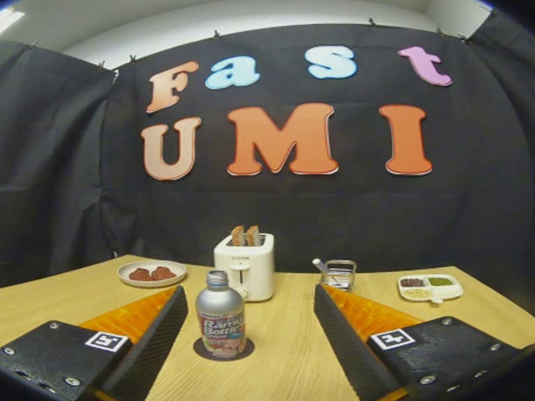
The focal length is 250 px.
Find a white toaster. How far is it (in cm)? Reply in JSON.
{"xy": [245, 260], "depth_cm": 52.5}
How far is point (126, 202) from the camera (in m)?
1.004
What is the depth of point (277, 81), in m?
0.739
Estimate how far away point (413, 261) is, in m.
0.653
